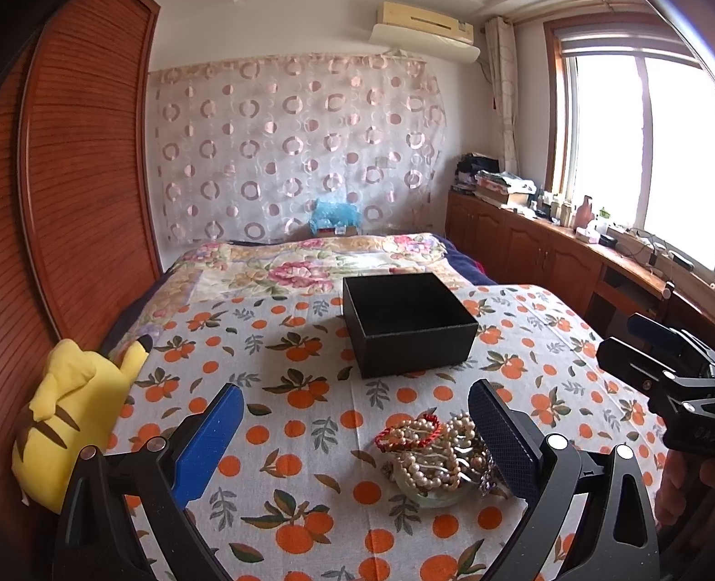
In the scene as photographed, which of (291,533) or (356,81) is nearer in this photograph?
(291,533)

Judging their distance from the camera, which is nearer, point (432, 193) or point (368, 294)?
point (368, 294)

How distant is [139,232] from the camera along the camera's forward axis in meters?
0.926

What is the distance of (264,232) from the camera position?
2.061 metres

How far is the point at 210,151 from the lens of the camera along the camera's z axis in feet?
5.461

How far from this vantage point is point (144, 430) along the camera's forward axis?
0.191m

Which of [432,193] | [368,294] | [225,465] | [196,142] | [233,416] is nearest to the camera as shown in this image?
[233,416]

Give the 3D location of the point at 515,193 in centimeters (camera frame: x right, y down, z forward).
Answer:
(105.0, -65.8, 157.7)

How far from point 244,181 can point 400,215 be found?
1.244m

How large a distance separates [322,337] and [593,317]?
1.484m

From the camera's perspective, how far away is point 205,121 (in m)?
1.549

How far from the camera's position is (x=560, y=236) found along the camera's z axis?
118.8 centimetres

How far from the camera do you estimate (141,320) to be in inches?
27.12

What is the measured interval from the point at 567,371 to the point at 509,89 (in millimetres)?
2291

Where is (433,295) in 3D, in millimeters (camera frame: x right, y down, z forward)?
(103, 6, 372)

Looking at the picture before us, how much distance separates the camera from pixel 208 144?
1.635 metres

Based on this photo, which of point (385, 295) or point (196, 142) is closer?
point (385, 295)

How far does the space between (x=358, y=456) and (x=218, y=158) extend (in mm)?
2123

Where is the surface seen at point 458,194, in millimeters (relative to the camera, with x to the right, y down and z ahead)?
(815, -785, 2096)

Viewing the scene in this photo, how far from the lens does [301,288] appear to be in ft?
3.429

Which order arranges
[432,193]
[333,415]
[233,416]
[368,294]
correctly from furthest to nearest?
[432,193] > [368,294] > [333,415] > [233,416]

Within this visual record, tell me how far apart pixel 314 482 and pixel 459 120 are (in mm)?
2533

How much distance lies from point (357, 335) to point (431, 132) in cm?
219.5
